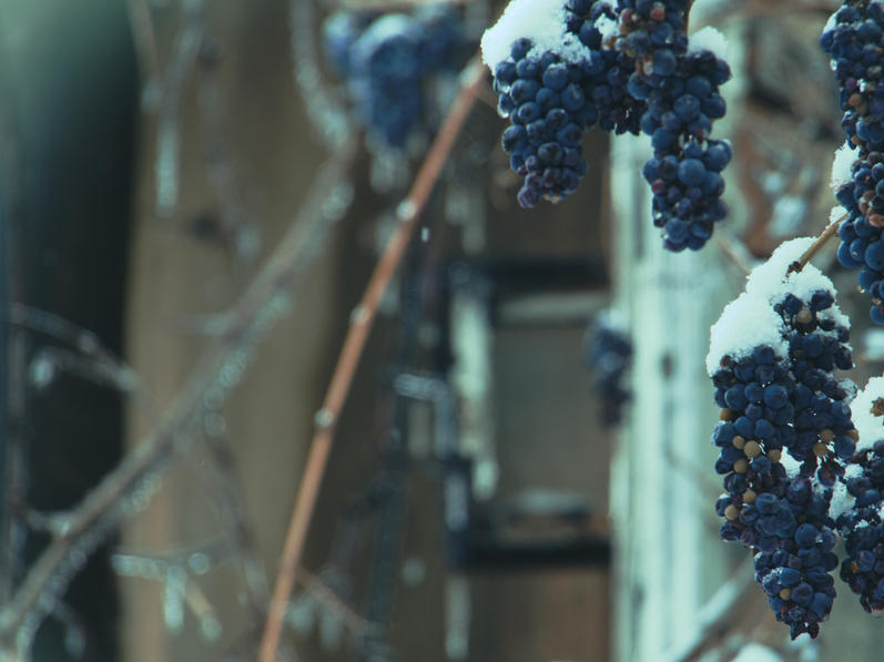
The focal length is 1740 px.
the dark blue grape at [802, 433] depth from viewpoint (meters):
0.802
